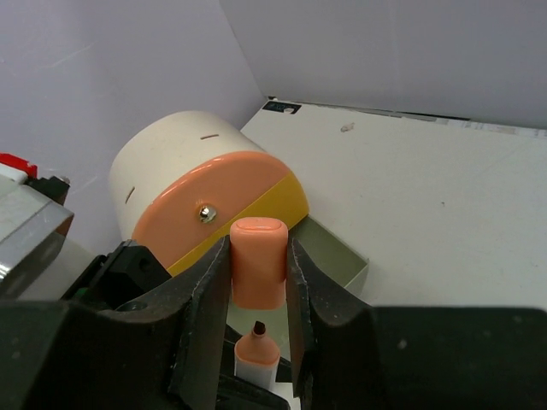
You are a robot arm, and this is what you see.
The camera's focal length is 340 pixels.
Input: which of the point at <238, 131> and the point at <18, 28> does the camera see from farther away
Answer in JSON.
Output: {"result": "point at <18, 28>"}
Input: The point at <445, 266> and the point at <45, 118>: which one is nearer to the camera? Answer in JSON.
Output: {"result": "point at <445, 266>"}
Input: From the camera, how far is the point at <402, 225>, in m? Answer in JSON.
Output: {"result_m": 0.505}
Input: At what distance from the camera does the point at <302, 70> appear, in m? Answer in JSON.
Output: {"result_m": 0.752}
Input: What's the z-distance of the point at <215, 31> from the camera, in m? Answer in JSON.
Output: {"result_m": 0.744}
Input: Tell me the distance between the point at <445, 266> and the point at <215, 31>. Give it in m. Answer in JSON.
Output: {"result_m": 0.668}
